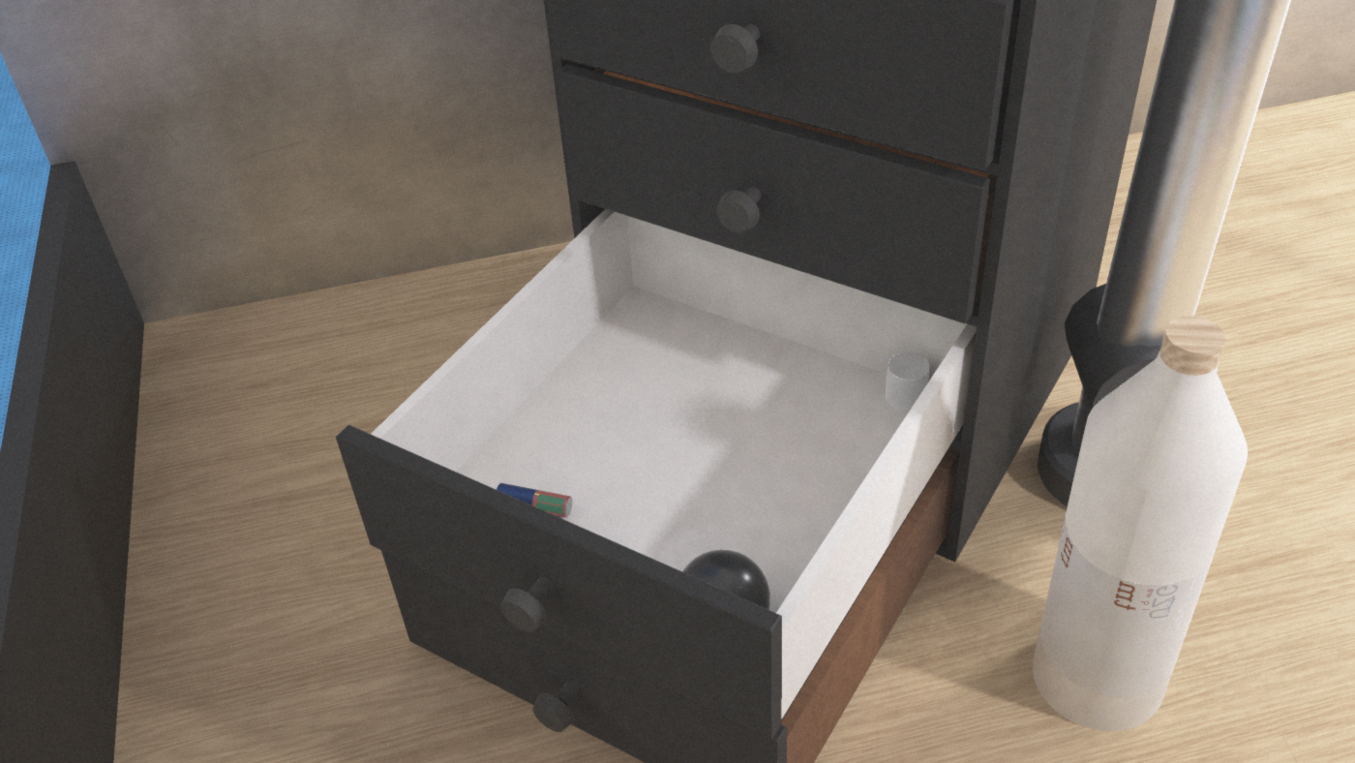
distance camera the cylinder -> 91.1 cm.
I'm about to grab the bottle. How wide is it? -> 8.5 cm.
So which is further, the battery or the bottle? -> The battery.
